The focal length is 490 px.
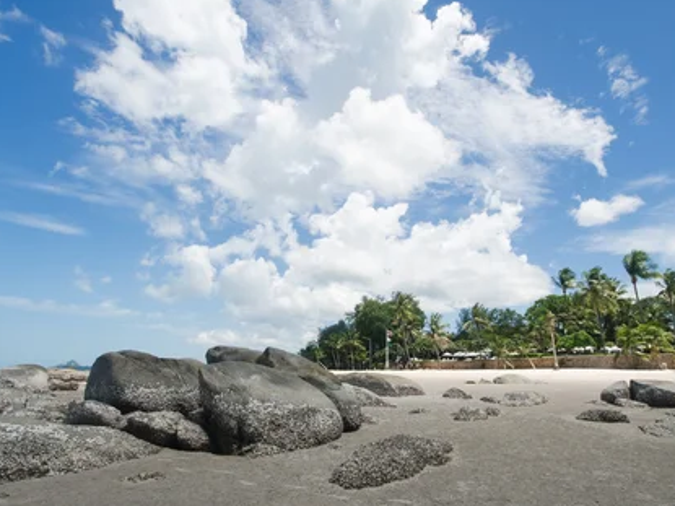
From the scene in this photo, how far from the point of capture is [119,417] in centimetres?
1458

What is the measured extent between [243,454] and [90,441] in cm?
348

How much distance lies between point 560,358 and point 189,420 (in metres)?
59.8

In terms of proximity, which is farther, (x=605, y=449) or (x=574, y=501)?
(x=605, y=449)

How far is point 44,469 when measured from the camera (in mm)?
10954

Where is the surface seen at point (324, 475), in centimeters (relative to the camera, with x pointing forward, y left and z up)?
(1038, 22, -457)

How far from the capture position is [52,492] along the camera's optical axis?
9.69m

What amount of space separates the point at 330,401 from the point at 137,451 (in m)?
5.32

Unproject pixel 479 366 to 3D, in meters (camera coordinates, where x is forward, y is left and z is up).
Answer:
(75.58, -22.24, -17.70)

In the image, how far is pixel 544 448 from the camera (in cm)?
1210

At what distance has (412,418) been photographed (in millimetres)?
18220

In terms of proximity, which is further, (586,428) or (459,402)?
(459,402)

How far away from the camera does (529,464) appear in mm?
10634

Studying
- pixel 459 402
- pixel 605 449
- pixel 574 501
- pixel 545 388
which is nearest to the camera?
pixel 574 501

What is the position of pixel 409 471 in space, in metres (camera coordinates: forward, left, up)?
(9.99, -1.48, -4.37)

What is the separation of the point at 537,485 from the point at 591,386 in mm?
28045

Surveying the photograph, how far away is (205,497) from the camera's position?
362 inches

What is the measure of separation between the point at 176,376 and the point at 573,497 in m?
12.8

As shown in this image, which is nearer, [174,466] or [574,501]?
[574,501]

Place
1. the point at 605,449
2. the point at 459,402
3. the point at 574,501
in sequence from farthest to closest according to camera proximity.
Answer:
the point at 459,402, the point at 605,449, the point at 574,501

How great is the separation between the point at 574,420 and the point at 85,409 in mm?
15141

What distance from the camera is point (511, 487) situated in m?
9.03

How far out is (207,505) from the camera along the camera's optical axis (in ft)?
28.5
